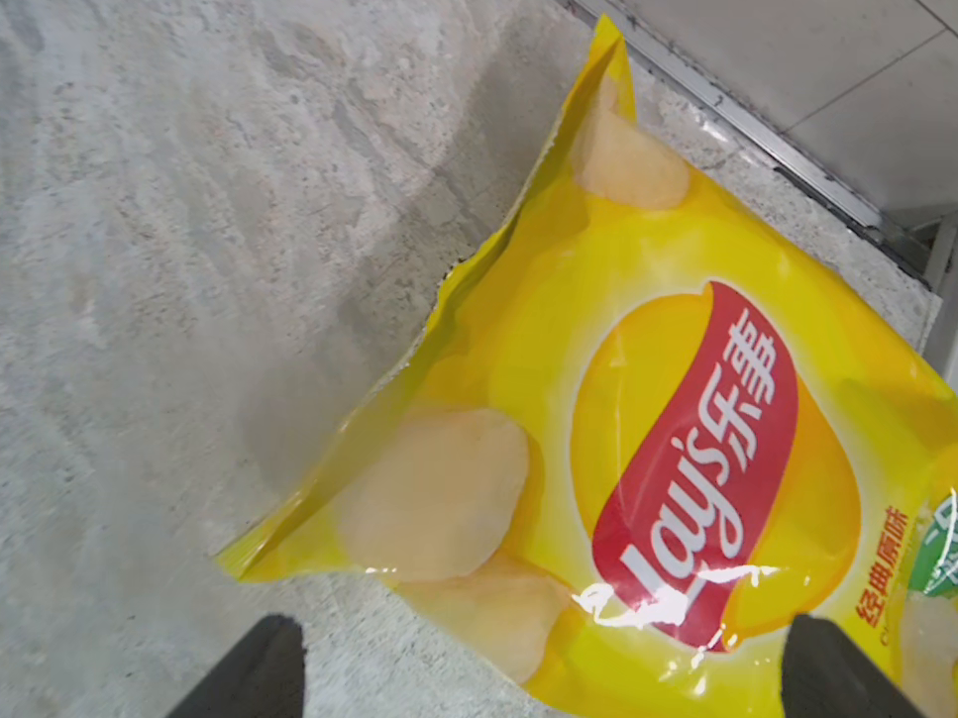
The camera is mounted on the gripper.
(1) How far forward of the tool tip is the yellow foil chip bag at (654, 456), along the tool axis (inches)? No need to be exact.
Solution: 2
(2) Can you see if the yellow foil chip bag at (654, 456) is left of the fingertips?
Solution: Nope.
